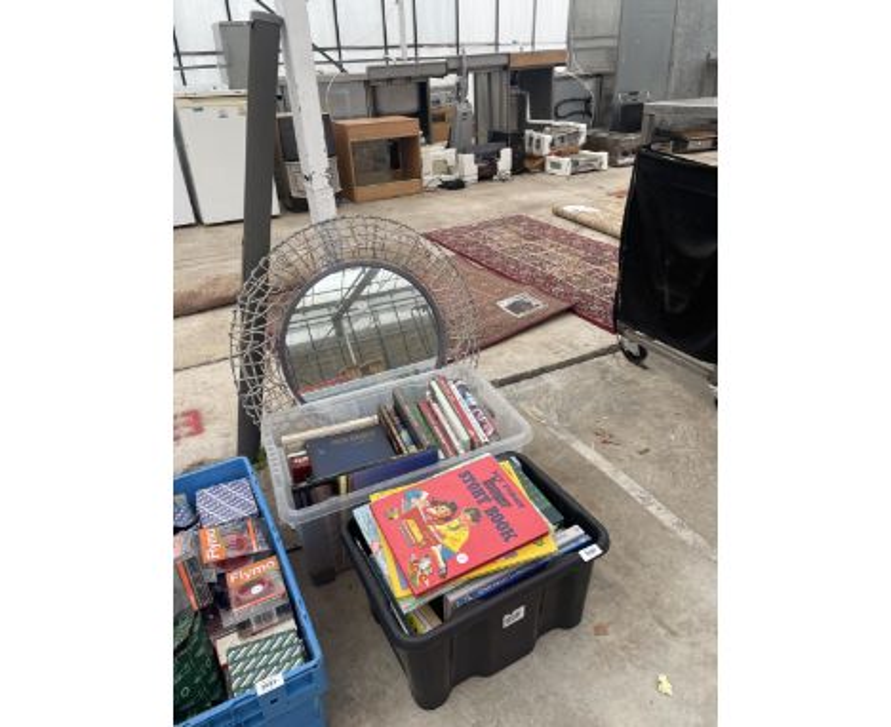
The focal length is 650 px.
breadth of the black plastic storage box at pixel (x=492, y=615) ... 0.428 meters.
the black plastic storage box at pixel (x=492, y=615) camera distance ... 1.120 meters.
